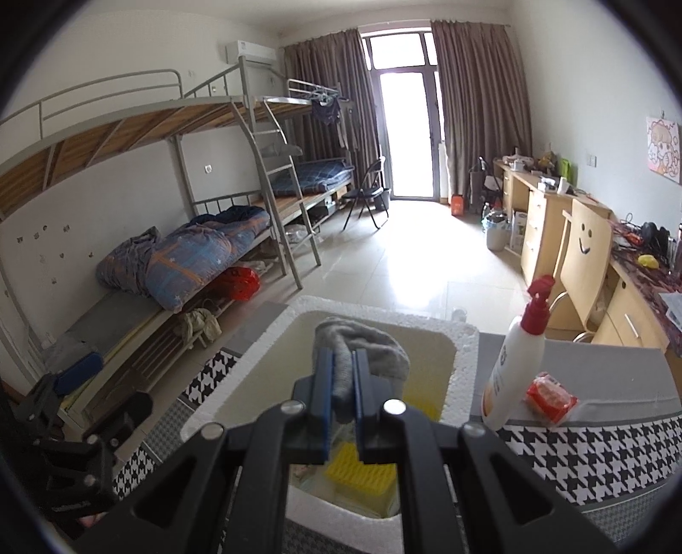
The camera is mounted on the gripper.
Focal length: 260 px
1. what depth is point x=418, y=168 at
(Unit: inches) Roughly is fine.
It's about 128 inches away.
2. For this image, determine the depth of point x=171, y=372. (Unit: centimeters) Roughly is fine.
Its depth is about 129 centimeters.
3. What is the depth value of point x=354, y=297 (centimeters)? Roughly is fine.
I'd estimate 180 centimeters.
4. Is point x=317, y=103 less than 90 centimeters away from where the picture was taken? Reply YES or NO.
NO
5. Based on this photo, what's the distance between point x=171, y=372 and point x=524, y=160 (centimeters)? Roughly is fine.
About 344 centimeters apart.
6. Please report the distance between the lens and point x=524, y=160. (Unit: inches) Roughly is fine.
I'd estimate 75 inches.
